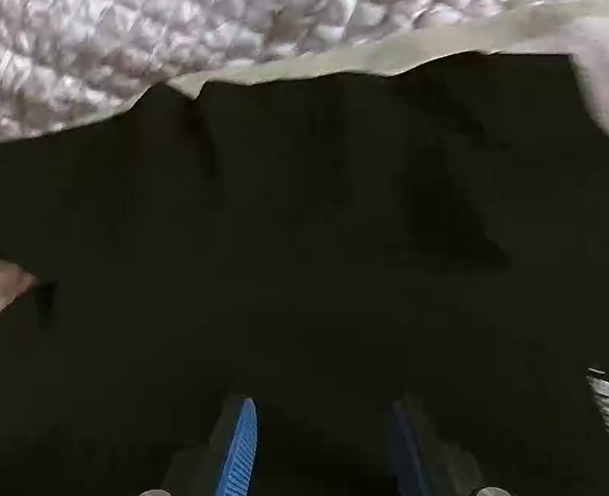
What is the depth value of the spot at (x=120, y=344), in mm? 204 mm
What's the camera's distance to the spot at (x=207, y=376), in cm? 18.1 cm
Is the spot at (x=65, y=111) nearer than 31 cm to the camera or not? No
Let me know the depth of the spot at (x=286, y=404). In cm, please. 16.3 cm
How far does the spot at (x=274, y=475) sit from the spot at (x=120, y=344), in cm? 9.9 cm
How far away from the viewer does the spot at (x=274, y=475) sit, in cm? 14.5 cm
